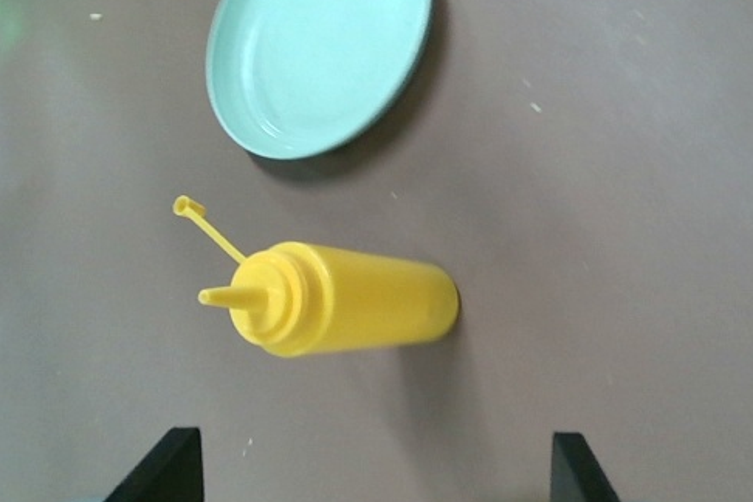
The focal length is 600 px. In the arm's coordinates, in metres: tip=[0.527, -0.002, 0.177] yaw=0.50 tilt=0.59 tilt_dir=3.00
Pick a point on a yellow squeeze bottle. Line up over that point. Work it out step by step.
Yellow squeeze bottle: pixel (299, 298)
Where the gripper would land: (561, 403)
Error right in the picture: about -0.056 m
Error up in the picture: about 0.046 m
Picture right, in the arm's axes = (cos(yaw), sin(yaw)) = (cos(0.50), sin(0.50)) = (0.878, 0.479)
Picture up, in the arm's axes = (-sin(yaw), cos(yaw)) = (-0.479, 0.878)
Move = error right * picture right + error up * picture up = -0.056 * (0.878, 0.479) + 0.046 * (-0.479, 0.878) = (-0.071, 0.014) m
Goal = tip + move = (0.527, -0.002) + (-0.071, 0.014) = (0.456, 0.012) m
Length of the move = sqrt((-0.071)^2 + 0.014^2) = 0.072 m
Already lined up (within 0.02 m)? 0.072 >= 0.02, so no
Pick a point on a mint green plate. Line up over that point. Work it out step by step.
Mint green plate: pixel (319, 27)
Where the gripper would land: (561, 403)
Error right in the picture: about -0.164 m
Error up in the picture: about 0.271 m
Picture right, in the arm's axes = (cos(yaw), sin(yaw)) = (cos(0.50), sin(0.50)) = (0.878, 0.479)
Picture up, in the arm's axes = (-sin(yaw), cos(yaw)) = (-0.479, 0.878)
Move = error right * picture right + error up * picture up = -0.164 * (0.878, 0.479) + 0.271 * (-0.479, 0.878) = (-0.274, 0.159) m
Goal = tip + move = (0.527, -0.002) + (-0.274, 0.159) = (0.253, 0.157) m
Length of the move = sqrt((-0.274)^2 + 0.159^2) = 0.317 m
Already lined up (within 0.02 m)? 0.317 >= 0.02, so no
